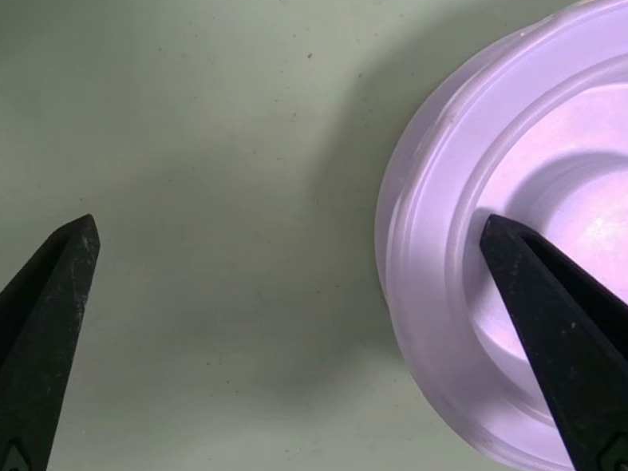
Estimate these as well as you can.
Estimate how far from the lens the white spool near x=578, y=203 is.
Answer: Its depth is about 11.8 centimetres.
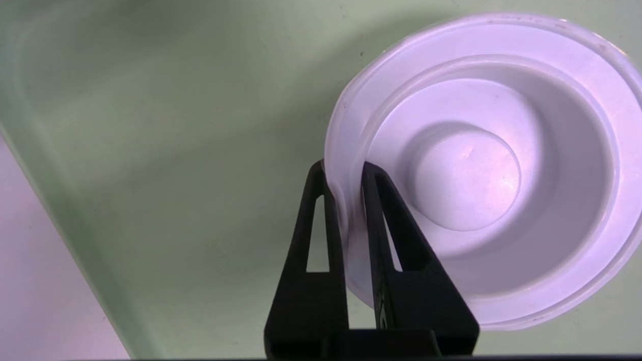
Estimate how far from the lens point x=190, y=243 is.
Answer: Its depth is about 15.3 centimetres.
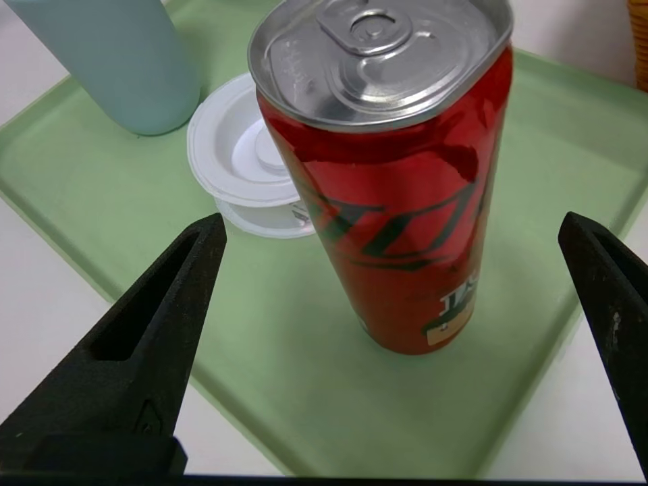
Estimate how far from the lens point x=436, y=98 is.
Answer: Its depth is about 7.9 centimetres.
